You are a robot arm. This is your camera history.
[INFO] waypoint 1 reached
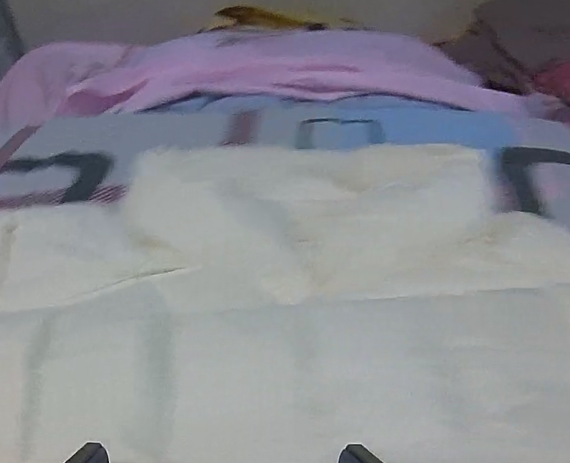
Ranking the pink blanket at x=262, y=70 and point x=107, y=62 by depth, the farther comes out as point x=107, y=62.
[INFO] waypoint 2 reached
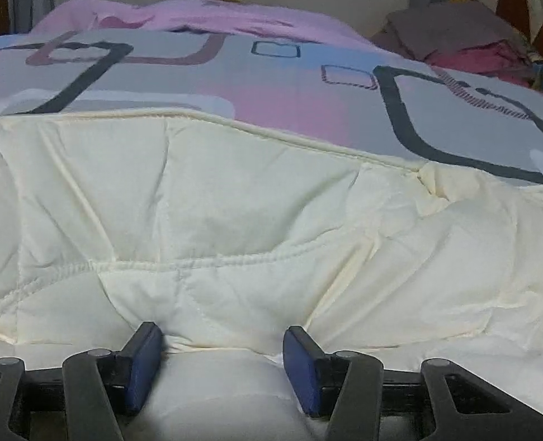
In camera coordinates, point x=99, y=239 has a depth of 122 mm.
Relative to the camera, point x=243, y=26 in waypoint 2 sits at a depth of 668 mm.
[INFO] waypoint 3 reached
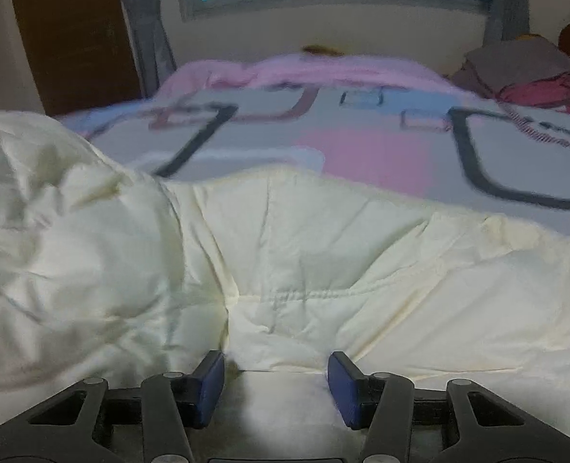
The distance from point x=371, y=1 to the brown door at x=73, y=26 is 1648 mm.
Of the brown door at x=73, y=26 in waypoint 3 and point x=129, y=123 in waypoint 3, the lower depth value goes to point x=129, y=123 in waypoint 3.
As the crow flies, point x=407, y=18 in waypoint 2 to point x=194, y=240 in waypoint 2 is 1695 mm.
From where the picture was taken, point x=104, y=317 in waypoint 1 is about 244 mm away.
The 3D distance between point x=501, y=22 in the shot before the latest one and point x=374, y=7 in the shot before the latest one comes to 608 mm.
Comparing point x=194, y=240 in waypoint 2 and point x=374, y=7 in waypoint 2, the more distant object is point x=374, y=7 in waypoint 2.
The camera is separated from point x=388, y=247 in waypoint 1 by 268 mm.
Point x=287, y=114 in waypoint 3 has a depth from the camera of 471 mm.
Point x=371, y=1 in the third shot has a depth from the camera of 1471 mm.
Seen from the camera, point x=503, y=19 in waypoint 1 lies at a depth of 1356 mm.
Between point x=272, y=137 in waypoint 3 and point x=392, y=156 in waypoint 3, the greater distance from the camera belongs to point x=272, y=137 in waypoint 3.
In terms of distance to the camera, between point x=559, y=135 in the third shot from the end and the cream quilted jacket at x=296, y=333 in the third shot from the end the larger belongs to point x=559, y=135 in the third shot from the end.
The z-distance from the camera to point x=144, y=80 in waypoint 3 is 1691 mm.
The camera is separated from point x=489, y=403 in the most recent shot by 70 mm.
